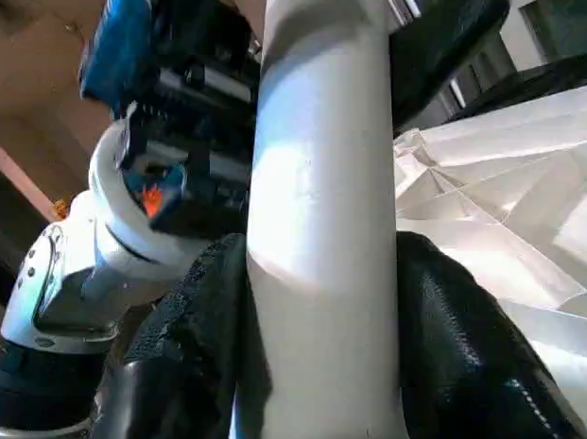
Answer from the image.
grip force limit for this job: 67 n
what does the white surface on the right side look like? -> it's covered in creases and angular folds.
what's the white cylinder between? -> it's between the two black gripper fingers.
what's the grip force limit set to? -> 67 n
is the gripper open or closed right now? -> closed around something
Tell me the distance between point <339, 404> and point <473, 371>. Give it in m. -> Approx. 0.028m.
